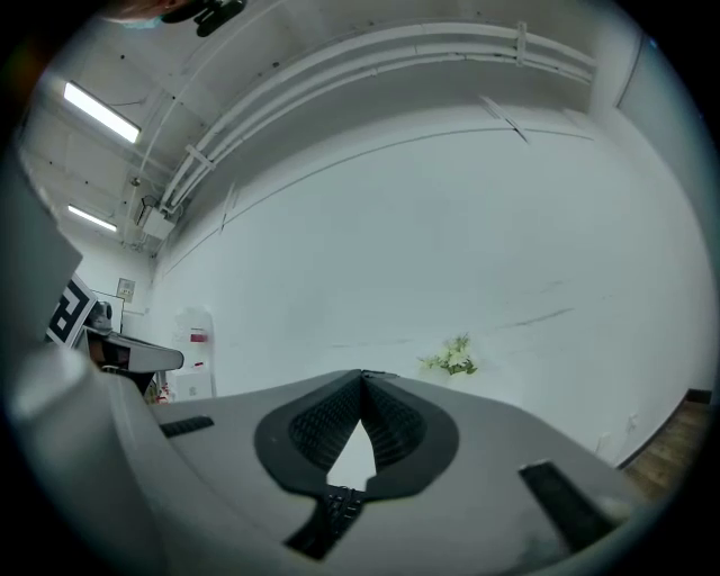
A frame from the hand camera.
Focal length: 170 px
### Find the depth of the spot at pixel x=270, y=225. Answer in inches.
Roughly 43.0 in.

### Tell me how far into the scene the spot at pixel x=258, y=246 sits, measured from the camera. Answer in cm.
Roughly 108.0 cm.

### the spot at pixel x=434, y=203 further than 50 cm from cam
Yes.

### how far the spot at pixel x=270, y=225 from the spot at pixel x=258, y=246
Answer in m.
Roughly 0.175 m.

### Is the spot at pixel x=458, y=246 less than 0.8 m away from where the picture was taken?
Yes.

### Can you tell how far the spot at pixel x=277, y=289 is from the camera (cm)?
Roughly 90.7 cm.

